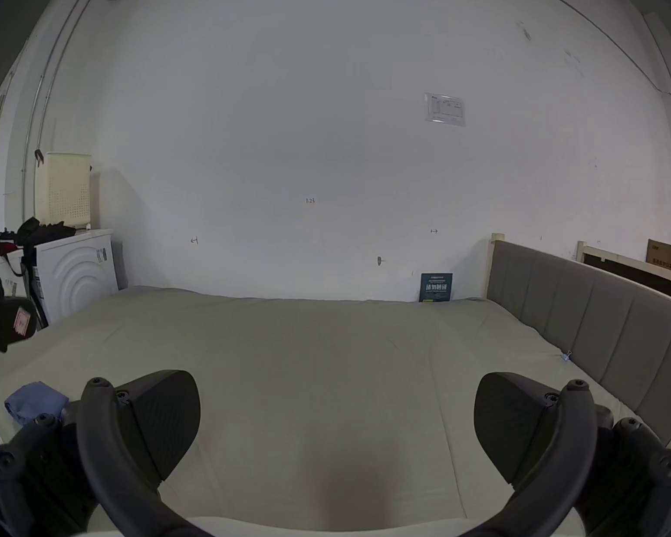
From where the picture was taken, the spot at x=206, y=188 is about 113.7 centimeters away.
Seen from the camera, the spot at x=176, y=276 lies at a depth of 125.6 centimeters.
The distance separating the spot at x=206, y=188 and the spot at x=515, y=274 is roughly 154.8 centimeters.
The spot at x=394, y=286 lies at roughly 123.7 centimeters from the camera.
